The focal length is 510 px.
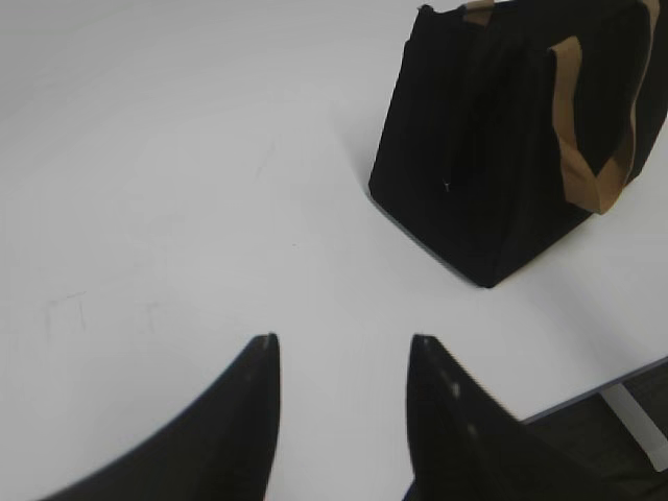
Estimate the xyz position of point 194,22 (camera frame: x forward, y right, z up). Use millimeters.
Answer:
(749, -207, 310)

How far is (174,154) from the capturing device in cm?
54.6

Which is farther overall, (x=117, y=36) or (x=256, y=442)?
(x=117, y=36)

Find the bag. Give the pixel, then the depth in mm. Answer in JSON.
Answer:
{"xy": [490, 145], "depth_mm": 366}

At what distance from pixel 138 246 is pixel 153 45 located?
370 millimetres

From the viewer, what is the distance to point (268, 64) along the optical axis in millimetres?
665

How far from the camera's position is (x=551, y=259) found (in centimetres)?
44.7

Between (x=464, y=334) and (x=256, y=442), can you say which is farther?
(x=464, y=334)

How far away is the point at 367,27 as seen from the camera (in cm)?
72.7

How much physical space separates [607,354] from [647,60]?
212mm

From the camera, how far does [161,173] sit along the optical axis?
527 mm

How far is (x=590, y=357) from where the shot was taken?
1.267 feet

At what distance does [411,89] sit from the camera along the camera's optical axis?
0.396 meters

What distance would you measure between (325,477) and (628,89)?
339mm

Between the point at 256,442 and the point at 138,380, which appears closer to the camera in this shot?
the point at 256,442

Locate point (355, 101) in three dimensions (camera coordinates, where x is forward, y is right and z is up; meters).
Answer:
(0.607, 0.021, 0.159)

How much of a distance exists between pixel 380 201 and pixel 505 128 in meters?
0.160

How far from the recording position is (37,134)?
574mm
